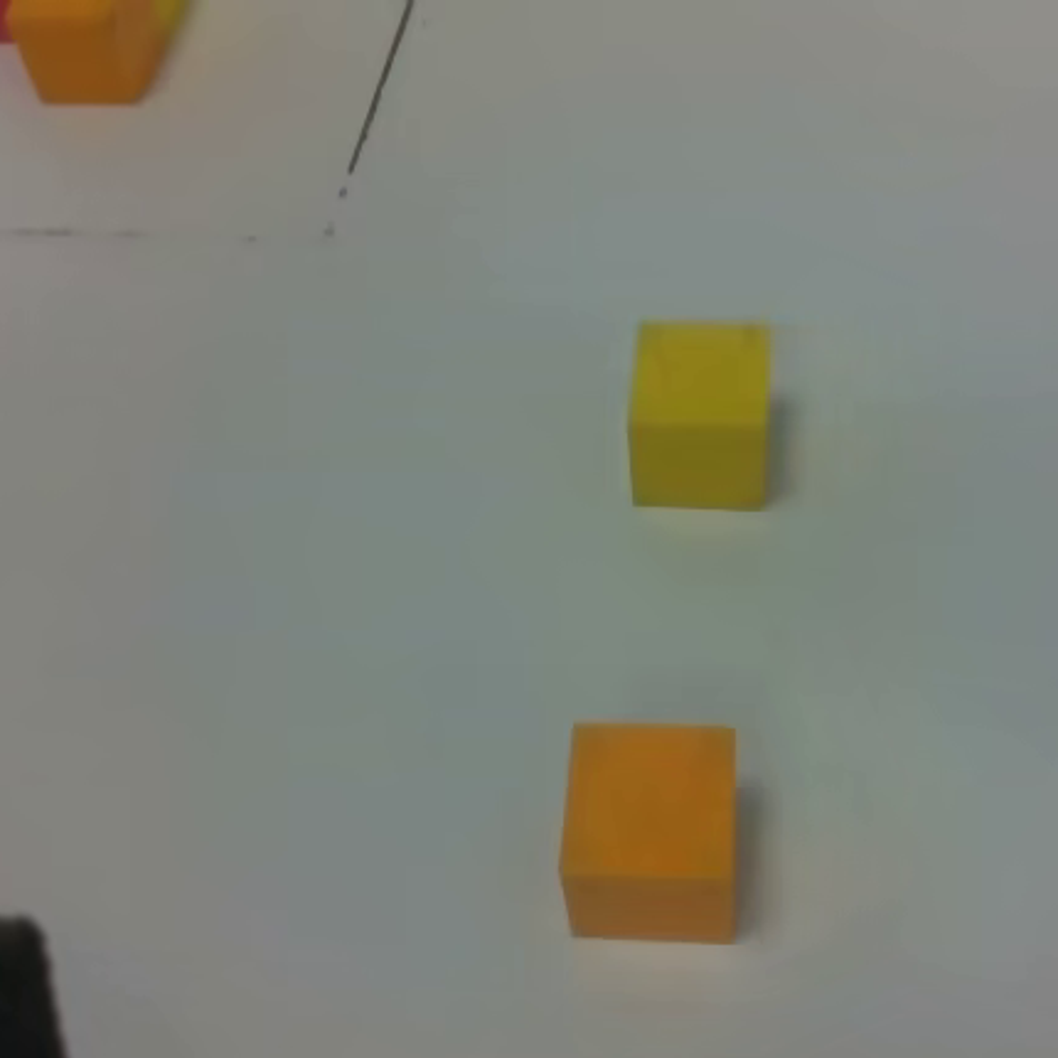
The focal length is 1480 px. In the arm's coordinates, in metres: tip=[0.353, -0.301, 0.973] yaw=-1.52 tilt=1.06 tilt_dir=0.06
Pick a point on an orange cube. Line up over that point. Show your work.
Orange cube: at (653, 827)
Spot straight below the gripper: below the picture
Error right in the picture ≈ 0.005 m
Error up in the picture ≈ 0.124 m
Picture right, in the arm's axes = (cos(yaw), sin(yaw)) = (cos(-1.52), sin(-1.52)) = (0.051, -0.999)
Picture up, in the arm's axes = (-sin(yaw), cos(yaw)) = (0.999, 0.051)
Move = error right × picture right + error up × picture up = 0.005 × (0.051, -0.999) + 0.124 × (0.999, 0.051) = (0.124, 0.001) m
Target = tip + move = (0.353, -0.301) + (0.124, 0.001) = (0.477, -0.300) m
Distance to move = √(0.124² + 0.001²) = 0.124 m
Already lined up (within 0.02 m)? 0.124 ≥ 0.02, so no
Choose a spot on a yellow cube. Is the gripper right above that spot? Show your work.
Yellow cube: at (704, 412)
Spot straight below the gripper: below the picture
Error right in the picture ≈ 0.024 m
Error up in the picture ≈ 0.253 m
Picture right, in the arm's axes = (cos(yaw), sin(yaw)) = (cos(-1.52), sin(-1.52)) = (0.051, -0.999)
Picture up, in the arm's axes = (-sin(yaw), cos(yaw)) = (0.999, 0.051)
Move = error right × picture right + error up × picture up = 0.024 × (0.051, -0.999) + 0.253 × (0.999, 0.051) = (0.254, -0.011) m
Target = tip + move = (0.353, -0.301) + (0.254, -0.011) = (0.607, -0.312) m
Distance to move = √(0.254² + (-0.011)²) = 0.254 m
Lined up (within 0.02 m)? 0.254 ≥ 0.02, so no
